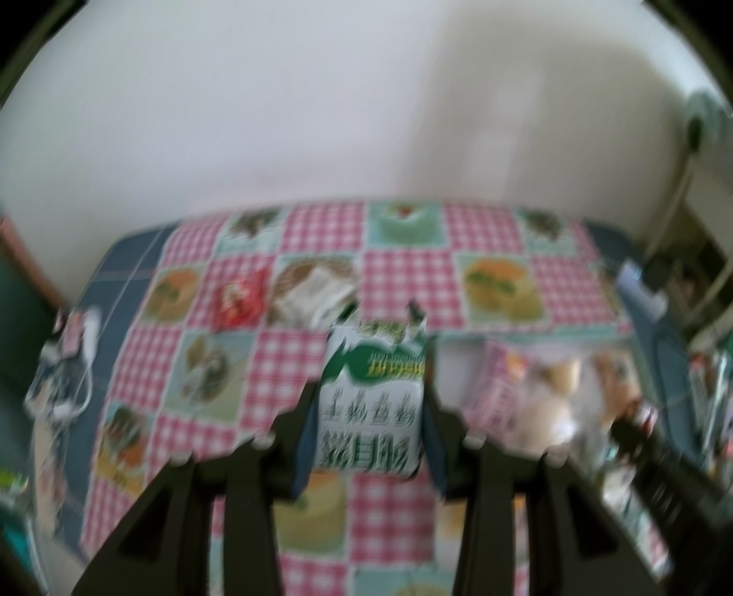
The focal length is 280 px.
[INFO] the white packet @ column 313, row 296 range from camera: 32.3 centimeters
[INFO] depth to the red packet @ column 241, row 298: 30.5 centimeters
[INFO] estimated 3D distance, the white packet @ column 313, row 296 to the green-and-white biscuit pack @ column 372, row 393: 23.5 centimeters
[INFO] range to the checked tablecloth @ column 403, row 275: 35.5 centimeters
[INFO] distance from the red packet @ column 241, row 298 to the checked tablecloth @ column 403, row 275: 20.1 centimeters
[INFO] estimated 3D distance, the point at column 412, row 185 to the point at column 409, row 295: 20.9 centimeters
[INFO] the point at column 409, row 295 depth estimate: 33.7 centimeters
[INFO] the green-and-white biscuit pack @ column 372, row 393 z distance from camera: 10.2 centimeters
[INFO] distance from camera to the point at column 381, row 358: 10.6 centimeters
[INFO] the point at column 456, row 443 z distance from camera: 7.7 centimeters
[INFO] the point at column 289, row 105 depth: 32.4 centimeters
